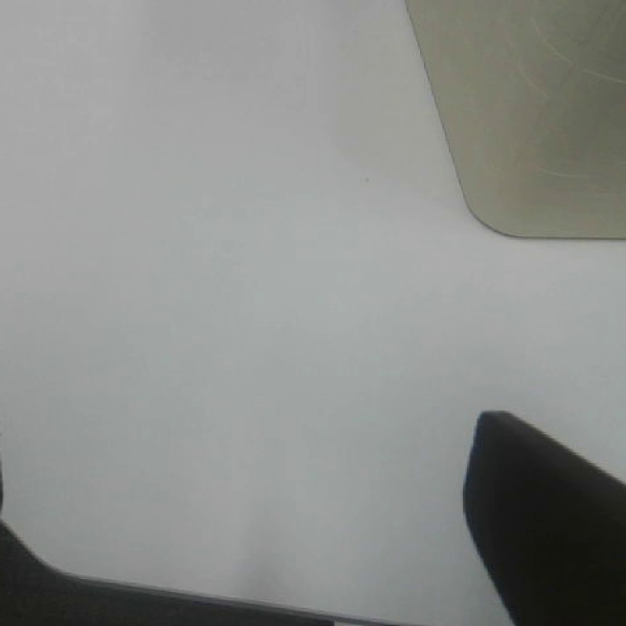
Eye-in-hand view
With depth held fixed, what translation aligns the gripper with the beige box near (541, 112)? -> Shift it 16.6 centimeters right and 3.6 centimeters up.
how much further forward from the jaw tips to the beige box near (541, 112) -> Looks like 24.9 centimeters.
